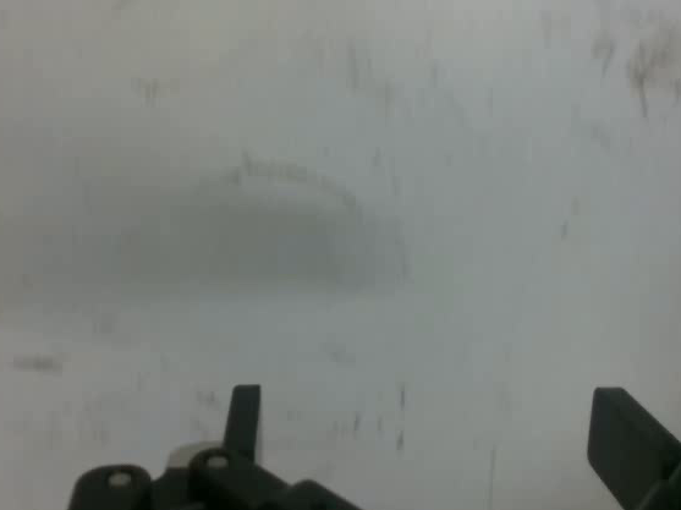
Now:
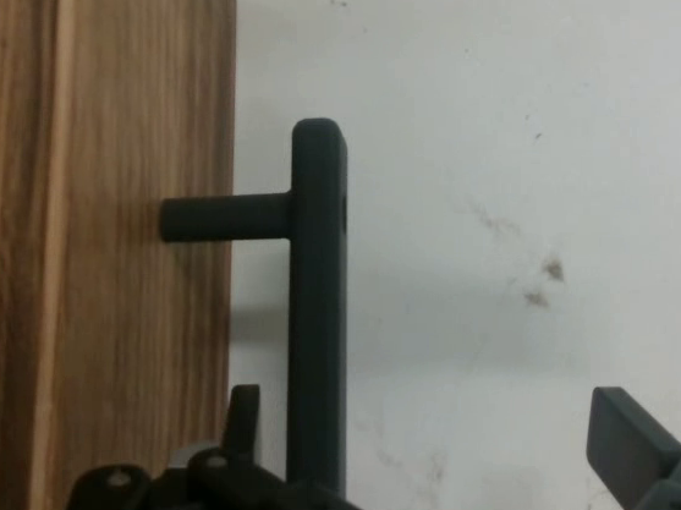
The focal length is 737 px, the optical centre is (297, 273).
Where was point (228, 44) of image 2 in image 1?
out of view
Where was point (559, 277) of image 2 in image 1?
out of view
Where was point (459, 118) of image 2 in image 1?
out of view
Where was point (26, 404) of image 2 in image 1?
out of view
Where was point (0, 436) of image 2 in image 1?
out of view
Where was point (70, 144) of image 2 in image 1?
out of view
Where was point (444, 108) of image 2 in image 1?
out of view
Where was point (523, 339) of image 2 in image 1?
out of view
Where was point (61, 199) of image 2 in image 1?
out of view
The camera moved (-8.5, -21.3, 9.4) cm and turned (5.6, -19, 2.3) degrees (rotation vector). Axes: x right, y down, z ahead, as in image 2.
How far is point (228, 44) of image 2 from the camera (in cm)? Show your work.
In image 1: out of view, so can't triangulate
Depth ≈ 29.3 cm
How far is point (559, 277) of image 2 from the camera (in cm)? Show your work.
In image 1: out of view, so can't triangulate
Depth ≈ 25.9 cm
